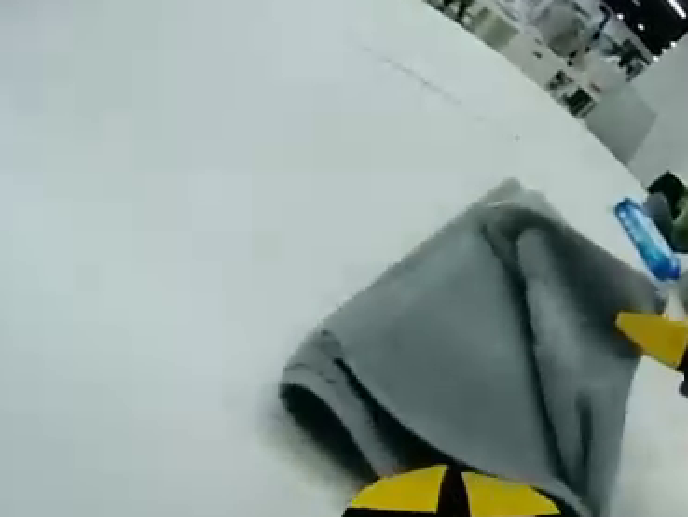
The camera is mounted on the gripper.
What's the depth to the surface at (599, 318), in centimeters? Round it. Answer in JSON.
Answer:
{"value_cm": 20}
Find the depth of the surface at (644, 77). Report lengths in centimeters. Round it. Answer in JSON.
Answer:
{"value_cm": 288}
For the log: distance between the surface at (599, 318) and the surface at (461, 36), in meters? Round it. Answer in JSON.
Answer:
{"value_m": 0.83}
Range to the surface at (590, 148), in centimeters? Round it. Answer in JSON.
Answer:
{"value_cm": 81}
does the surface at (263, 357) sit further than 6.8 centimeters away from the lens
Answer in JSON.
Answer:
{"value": true}
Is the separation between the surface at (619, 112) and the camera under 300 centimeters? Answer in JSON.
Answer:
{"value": true}
